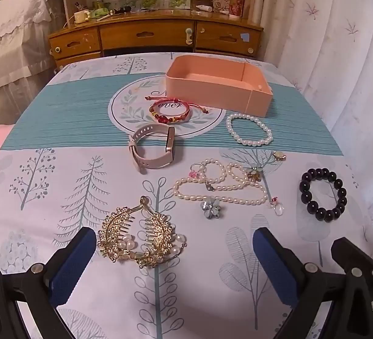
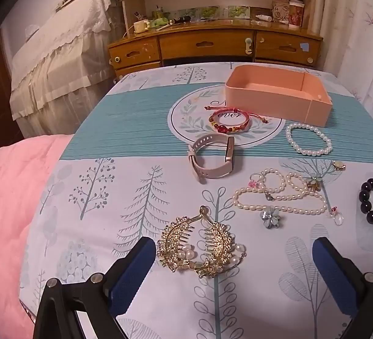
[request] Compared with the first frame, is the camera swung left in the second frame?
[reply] yes
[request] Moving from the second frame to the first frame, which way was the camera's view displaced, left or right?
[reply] right
